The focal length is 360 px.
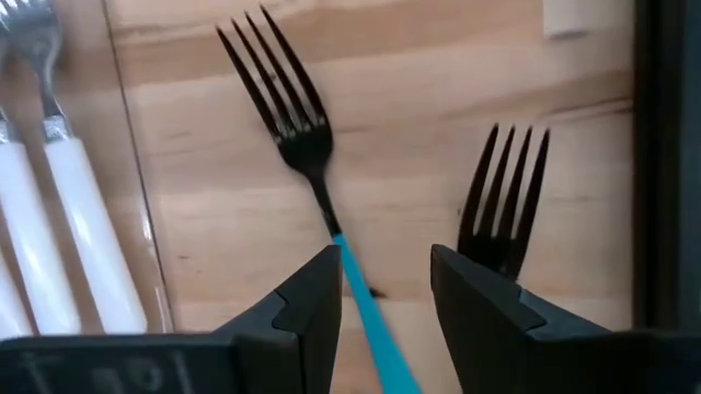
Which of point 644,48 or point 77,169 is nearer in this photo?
point 644,48

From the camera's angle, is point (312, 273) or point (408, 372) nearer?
point (312, 273)

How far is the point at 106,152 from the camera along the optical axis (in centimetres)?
14.4

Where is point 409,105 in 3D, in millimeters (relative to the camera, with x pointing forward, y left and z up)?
(124, -18, 32)

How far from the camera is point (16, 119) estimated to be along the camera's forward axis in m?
0.15

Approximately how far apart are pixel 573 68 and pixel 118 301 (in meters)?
0.19

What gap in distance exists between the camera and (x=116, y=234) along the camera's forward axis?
148 millimetres

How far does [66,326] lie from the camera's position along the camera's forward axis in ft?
0.48

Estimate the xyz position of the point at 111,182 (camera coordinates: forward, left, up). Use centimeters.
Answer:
(14.5, 10.1, 0.6)

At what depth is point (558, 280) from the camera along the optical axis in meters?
0.12

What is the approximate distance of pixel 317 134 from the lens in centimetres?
12.9

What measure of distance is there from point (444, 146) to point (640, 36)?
6.7 cm

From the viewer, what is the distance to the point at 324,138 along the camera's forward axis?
12.9 cm

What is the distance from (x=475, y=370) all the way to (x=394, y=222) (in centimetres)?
6.2

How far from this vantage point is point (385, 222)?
13.1cm

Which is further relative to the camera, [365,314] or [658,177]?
[365,314]

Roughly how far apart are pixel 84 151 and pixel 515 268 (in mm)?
174
